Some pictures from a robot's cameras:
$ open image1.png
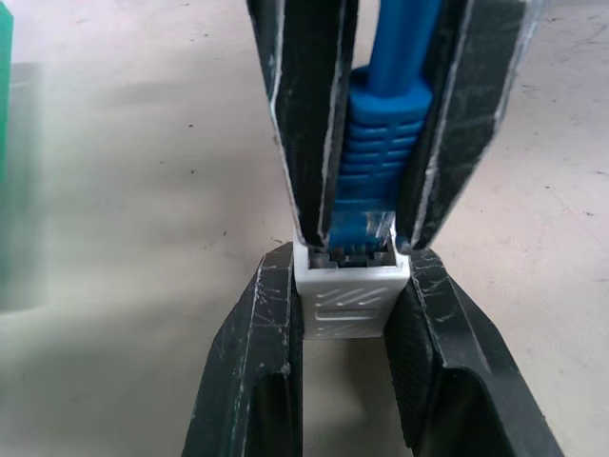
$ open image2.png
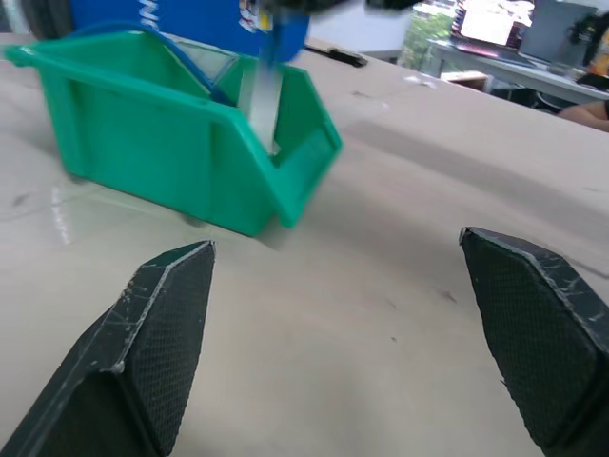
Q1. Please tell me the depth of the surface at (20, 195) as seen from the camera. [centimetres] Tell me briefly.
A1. 21.7 cm or so.

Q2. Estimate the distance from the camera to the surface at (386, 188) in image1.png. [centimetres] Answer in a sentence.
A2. That's 6.1 cm.

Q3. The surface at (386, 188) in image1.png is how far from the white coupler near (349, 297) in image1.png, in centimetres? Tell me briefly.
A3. About 2.6 cm, straight-line.

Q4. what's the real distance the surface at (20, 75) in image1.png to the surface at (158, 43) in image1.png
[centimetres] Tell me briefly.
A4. Roughly 6.4 cm in a straight line.

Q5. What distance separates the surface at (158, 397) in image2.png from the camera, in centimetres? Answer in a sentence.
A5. That's 6.5 cm.

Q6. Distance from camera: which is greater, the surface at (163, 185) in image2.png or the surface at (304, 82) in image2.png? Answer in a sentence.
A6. The surface at (304, 82) in image2.png is the more distant one.

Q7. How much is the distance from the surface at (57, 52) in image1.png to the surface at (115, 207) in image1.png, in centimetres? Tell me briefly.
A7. Approximately 11.5 cm.

